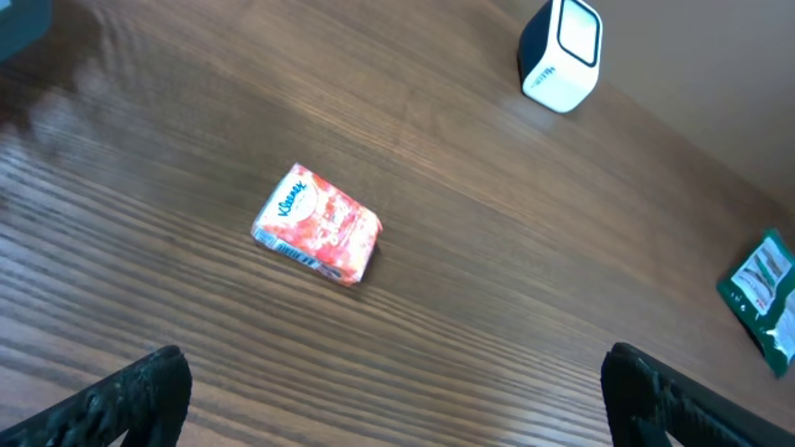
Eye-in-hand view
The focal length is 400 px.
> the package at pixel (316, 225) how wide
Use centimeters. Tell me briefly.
Probably around 7.1 cm.
